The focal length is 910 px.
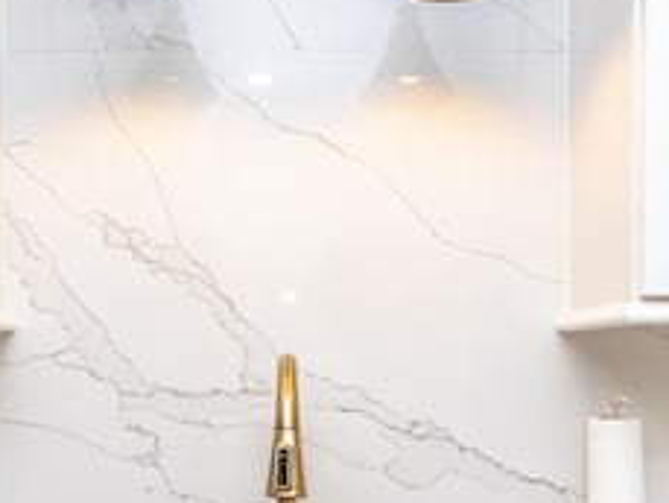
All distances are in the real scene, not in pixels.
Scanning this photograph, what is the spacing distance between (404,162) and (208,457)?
0.56m

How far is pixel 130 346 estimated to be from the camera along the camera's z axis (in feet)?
4.63

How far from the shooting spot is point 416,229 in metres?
1.45

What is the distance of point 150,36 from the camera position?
4.80ft

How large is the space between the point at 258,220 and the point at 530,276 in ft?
1.43

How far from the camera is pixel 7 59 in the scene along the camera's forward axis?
4.74ft

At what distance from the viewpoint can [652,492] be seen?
1423 mm

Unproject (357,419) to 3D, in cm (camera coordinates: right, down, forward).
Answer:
(4, 27, 142)

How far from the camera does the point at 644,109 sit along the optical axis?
1.17m

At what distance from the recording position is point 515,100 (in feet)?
4.86

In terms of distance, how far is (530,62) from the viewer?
1487 millimetres

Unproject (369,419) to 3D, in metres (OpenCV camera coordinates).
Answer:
(0.05, 0.27, 1.42)

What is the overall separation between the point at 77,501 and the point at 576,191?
2.99 ft

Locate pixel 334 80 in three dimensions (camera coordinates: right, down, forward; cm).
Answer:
(0, -26, 147)

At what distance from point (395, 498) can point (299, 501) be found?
0.52 feet

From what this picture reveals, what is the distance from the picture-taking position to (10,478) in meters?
1.37

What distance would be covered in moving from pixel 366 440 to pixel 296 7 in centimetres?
69

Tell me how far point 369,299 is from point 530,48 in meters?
0.47
